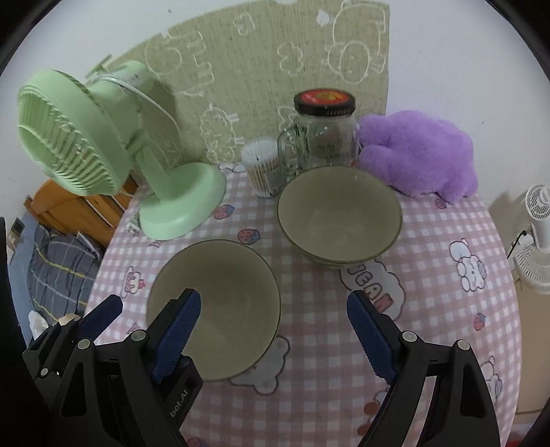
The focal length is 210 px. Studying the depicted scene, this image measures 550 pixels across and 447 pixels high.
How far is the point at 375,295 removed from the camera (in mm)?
208

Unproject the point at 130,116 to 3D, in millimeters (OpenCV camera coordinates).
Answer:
(-186, -155, 197)

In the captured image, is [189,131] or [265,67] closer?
[265,67]

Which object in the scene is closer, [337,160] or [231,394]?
[231,394]

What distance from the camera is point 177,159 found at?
0.381m

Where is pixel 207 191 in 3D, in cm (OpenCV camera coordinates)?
(-10.4, -7.0, 31.8)

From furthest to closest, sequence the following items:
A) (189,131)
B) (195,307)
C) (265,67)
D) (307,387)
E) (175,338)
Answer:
1. (189,131)
2. (265,67)
3. (307,387)
4. (195,307)
5. (175,338)

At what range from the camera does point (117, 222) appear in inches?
22.11

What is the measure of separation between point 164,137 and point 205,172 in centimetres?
12.2

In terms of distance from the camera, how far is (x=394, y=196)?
191mm

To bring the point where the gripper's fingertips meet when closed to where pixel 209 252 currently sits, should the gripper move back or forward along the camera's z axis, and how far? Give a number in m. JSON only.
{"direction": "forward", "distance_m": 0.066}

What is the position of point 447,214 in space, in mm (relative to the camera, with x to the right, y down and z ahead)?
(266, -32, 242)

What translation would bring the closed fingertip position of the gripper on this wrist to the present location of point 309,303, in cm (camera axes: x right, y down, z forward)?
(3.8, 3.6, 8.8)

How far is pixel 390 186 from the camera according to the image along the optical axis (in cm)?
28.6

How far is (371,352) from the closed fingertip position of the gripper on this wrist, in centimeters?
6.9

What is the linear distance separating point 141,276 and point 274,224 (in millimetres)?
216

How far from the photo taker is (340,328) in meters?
0.195

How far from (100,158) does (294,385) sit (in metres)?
0.284

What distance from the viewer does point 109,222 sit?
0.569 meters

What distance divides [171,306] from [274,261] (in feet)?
0.557

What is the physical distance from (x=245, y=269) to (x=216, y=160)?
0.284 metres

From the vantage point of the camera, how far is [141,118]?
295 millimetres

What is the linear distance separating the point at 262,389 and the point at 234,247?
0.146 meters

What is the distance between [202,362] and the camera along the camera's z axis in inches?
5.89

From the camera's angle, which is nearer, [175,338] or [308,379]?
[175,338]

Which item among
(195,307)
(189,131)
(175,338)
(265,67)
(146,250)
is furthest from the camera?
(189,131)

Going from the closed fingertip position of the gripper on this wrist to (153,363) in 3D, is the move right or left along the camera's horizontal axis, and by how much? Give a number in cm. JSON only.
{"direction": "left", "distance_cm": 4.6}
